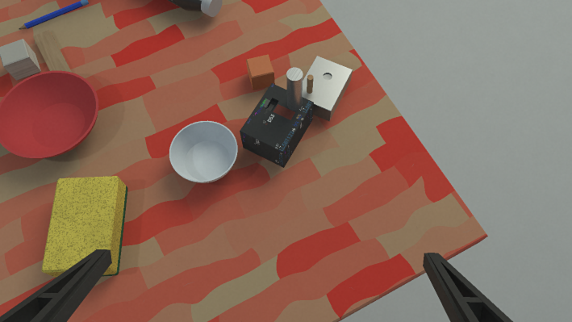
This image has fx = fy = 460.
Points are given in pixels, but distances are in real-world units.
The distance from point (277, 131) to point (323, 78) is 4 in.
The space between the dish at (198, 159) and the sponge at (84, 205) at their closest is 2 in.
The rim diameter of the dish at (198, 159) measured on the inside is 3 in.
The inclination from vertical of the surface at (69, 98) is 54 deg.
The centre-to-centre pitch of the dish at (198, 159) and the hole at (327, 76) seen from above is 7 in.
